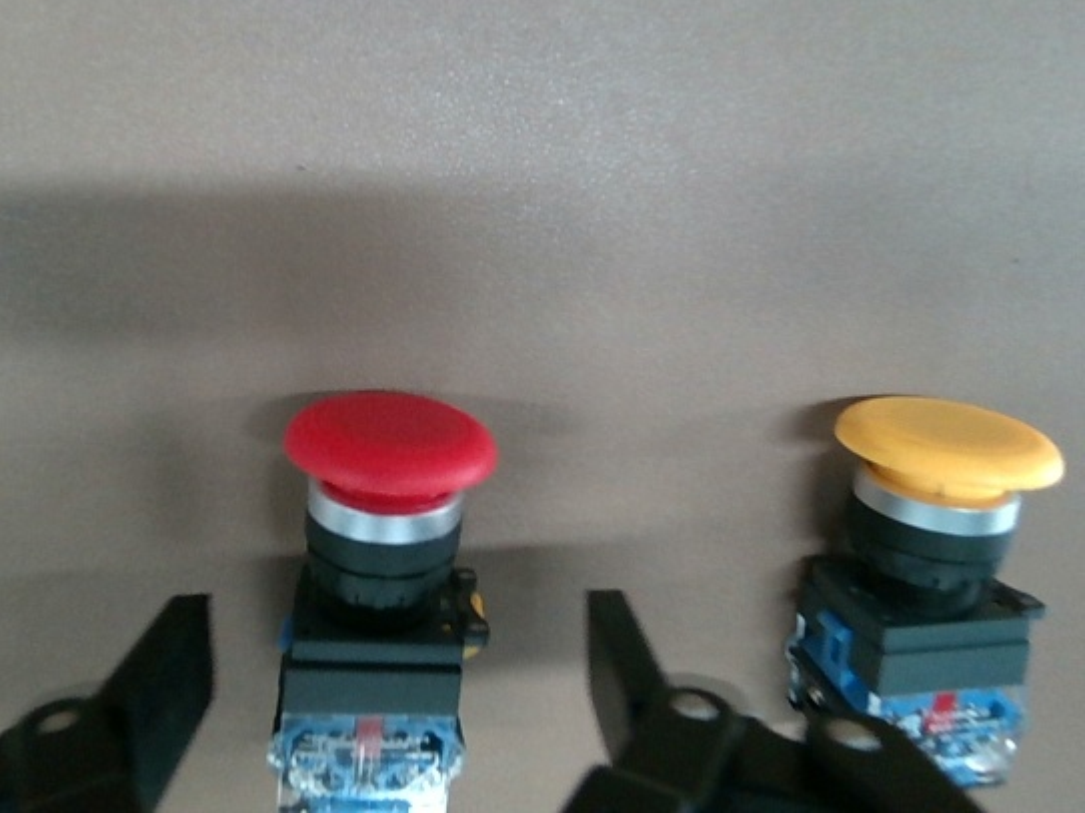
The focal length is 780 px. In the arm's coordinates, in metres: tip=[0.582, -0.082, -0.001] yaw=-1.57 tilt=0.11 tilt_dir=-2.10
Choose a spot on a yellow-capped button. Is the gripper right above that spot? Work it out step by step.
Yellow-capped button: pixel (935, 451)
Spot straight below the gripper: (398, 617)
Offset right in the image ≈ 0.100 m
Offset up in the image ≈ 0.040 m
Image right, in the arm's axes = (cos(yaw), sin(yaw)) = (cos(-1.57), sin(-1.57)) = (0.001, -1.000)
Image up, in the arm's axes = (-sin(yaw), cos(yaw)) = (1.000, 0.001)
Move = offset right × image right + offset up × image up = 0.100 × (0.001, -1.000) + 0.040 × (1.000, 0.001) = (0.040, -0.100) m
Target = tip + move = (0.582, -0.082) + (0.040, -0.100) = (0.622, -0.182) m
Distance to move = √(0.040² + (-0.100)²) = 0.108 m
Lined up (within 0.02 m)? 0.108 ≥ 0.02, so no
